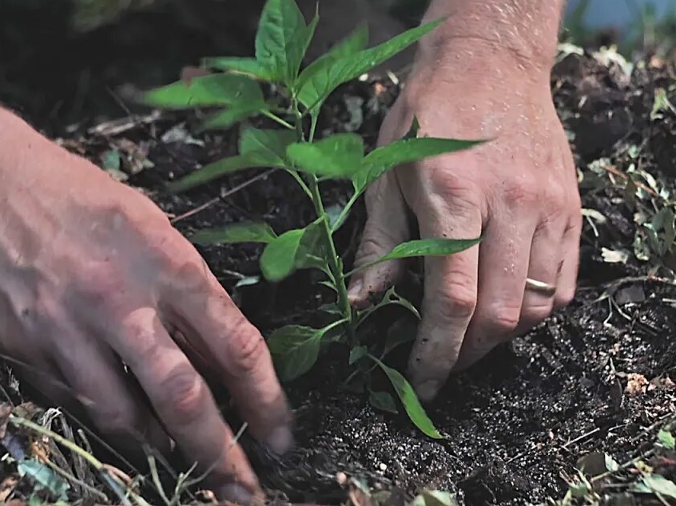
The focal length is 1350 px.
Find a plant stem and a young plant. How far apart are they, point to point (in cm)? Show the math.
Plant stem: at (325, 227), depth ≈ 59.8 cm
Young plant: at (311, 174), depth ≈ 58.4 cm
Gap across the image ≈ 2.4 cm
Depth gap = 59.8 - 58.4 = 1.4 cm
Straight-line distance = √(gap across the image² + depth gap²) = √(2.4² + 1.4²) = 2.8 cm
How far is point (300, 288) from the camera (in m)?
0.73
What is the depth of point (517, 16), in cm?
76.2
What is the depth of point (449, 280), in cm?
63.4
